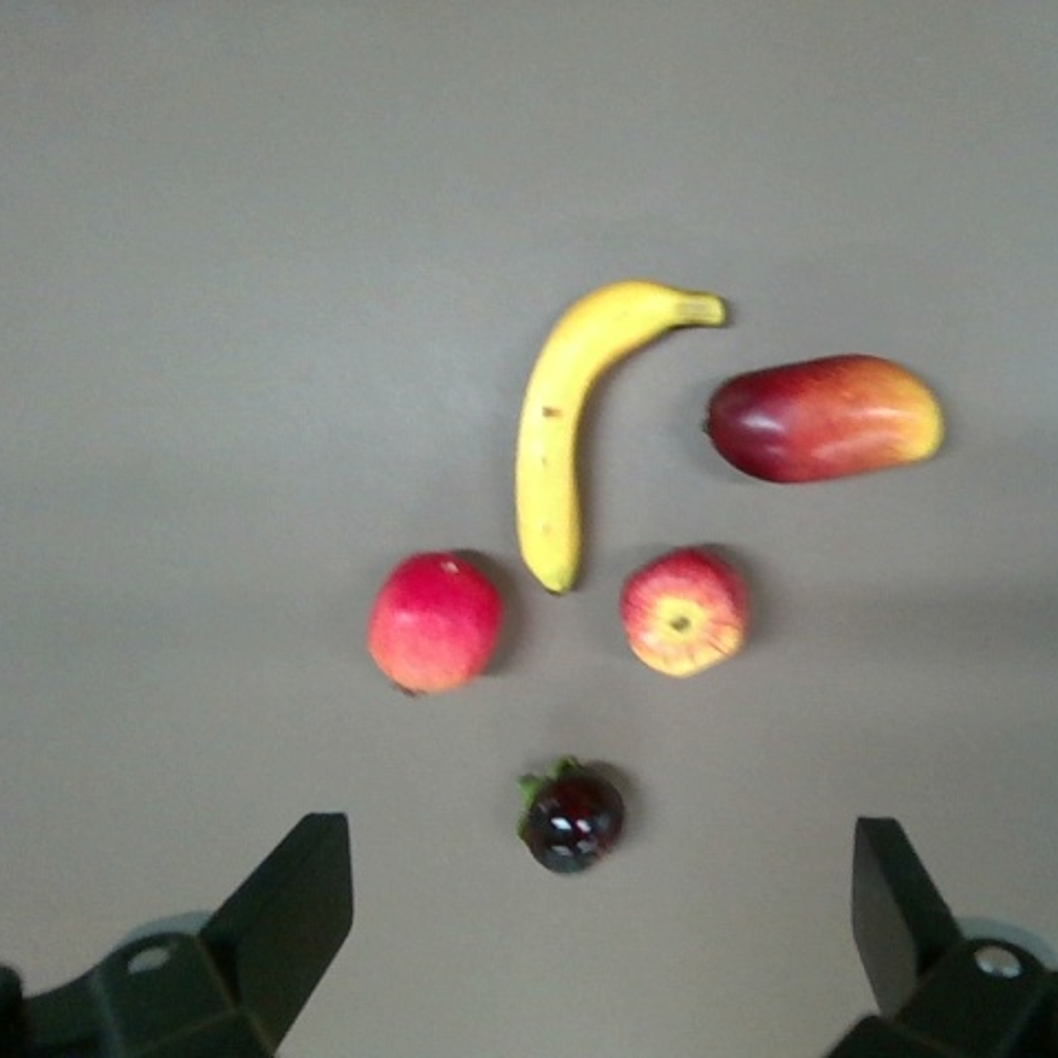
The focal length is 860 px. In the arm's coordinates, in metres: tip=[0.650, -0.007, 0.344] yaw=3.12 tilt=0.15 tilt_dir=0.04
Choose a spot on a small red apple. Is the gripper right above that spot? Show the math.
Small red apple: at (684, 607)
Where the gripper would land: (721, 602)
Error right in the image ~ -0.020 m
Error up in the image ~ -0.002 m
Image right, in the arm's axes = (cos(yaw), sin(yaw)) = (cos(3.12), sin(3.12)) = (-1.000, 0.022)
Image up, in the arm's axes = (-sin(yaw), cos(yaw)) = (-0.022, -1.000)
Move = error right * image right + error up * image up = -0.020 * (-1.000, 0.022) + (-0.002) * (-0.022, -1.000) = (0.020, 0.002) m
Goal = tip + move = (0.650, -0.007) + (0.020, 0.002) = (0.670, -0.005) m
Distance to move = sqrt(0.020**2 + 0.002**2) = 0.02010 m
Lined up (within 0.02 m)? 0.02010 >= 0.02, so no
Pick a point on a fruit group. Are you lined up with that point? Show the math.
Fruit group: at (832, 417)
Where the gripper would land: (721, 602)
Error right in the image ~ 0.057 m
Error up in the image ~ 0.095 m
Image right, in the arm's axes = (cos(yaw), sin(yaw)) = (cos(3.12), sin(3.12)) = (-1.000, 0.022)
Image up, in the arm's axes = (-sin(yaw), cos(yaw)) = (-0.022, -1.000)
Move = error right * image right + error up * image up = 0.057 * (-1.000, 0.022) + 0.095 * (-0.022, -1.000) = (-0.059, -0.094) m
Goal = tip + move = (0.650, -0.007) + (-0.059, -0.094) = (0.591, -0.101) m
Distance to move = sqrt((-0.059)**2 + (-0.094)**2) = 0.111 m
Lined up (within 0.02 m)? 0.111 >= 0.02, so no
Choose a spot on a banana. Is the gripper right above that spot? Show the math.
Banana: at (616, 318)
Where the gripper would land: (721, 602)
Error right in the image ~ -0.058 m
Error up in the image ~ 0.153 m
Image right, in the arm's axes = (cos(yaw), sin(yaw)) = (cos(3.12), sin(3.12)) = (-1.000, 0.022)
Image up, in the arm's axes = (-sin(yaw), cos(yaw)) = (-0.022, -1.000)
Move = error right * image right + error up * image up = -0.058 * (-1.000, 0.022) + 0.153 * (-0.022, -1.000) = (0.055, -0.154) m
Goal = tip + move = (0.650, -0.007) + (0.055, -0.154) = (0.705, -0.161) m
Distance to move = sqrt(0.055**2 + (-0.154)**2) = 0.164 m
Lined up (within 0.02 m)? 0.164 >= 0.02, so no
